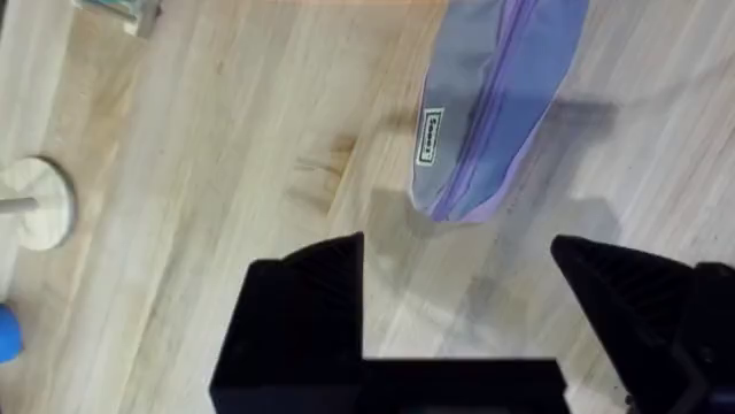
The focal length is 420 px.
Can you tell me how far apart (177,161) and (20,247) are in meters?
0.233

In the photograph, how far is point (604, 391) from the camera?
334mm

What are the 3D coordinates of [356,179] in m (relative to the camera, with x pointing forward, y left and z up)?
(0.363, 0.007, 0.027)

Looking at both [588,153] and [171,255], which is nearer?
[588,153]

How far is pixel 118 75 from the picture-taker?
41.2cm

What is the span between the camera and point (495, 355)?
0.353 m

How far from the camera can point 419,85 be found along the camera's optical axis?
1.117 ft

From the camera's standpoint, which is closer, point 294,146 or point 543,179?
point 543,179

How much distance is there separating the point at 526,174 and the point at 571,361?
15.5 centimetres

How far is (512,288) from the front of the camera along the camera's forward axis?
0.341m

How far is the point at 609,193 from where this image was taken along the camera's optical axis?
315mm

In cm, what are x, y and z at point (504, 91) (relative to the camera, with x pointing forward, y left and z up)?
(24.5, -8.2, 7.0)

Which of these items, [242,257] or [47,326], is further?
[47,326]

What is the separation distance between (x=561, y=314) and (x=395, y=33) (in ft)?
0.860

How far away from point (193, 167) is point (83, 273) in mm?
184

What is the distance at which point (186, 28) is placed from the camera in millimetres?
387

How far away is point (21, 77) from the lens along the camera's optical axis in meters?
0.443
